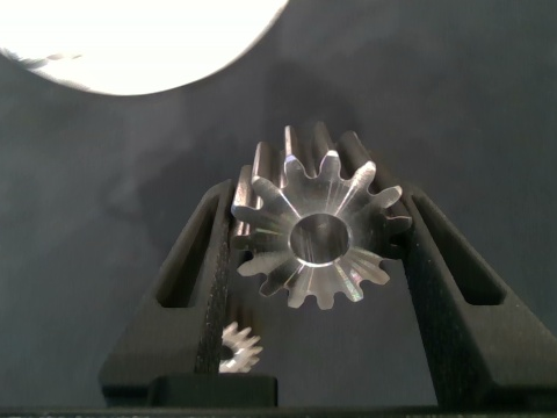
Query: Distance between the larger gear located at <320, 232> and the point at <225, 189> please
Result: 3.1 cm
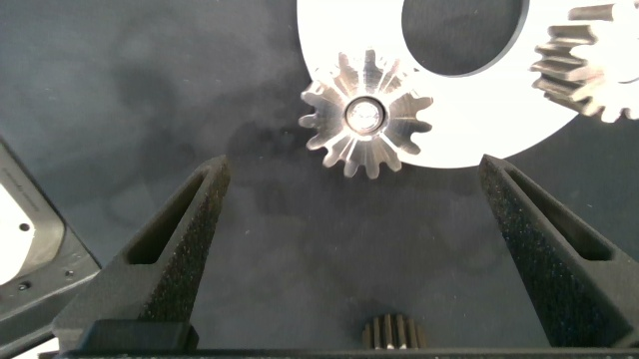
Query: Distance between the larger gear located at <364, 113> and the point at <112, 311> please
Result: 9.2 cm
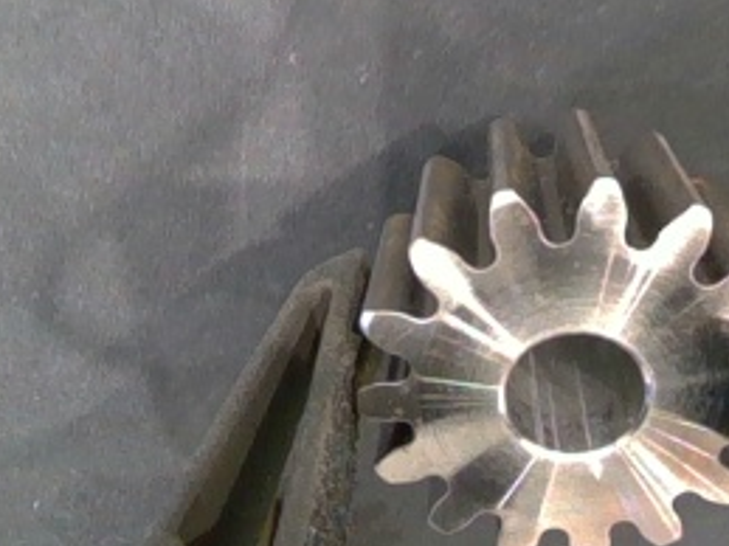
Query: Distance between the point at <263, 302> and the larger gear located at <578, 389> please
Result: 6.9 cm
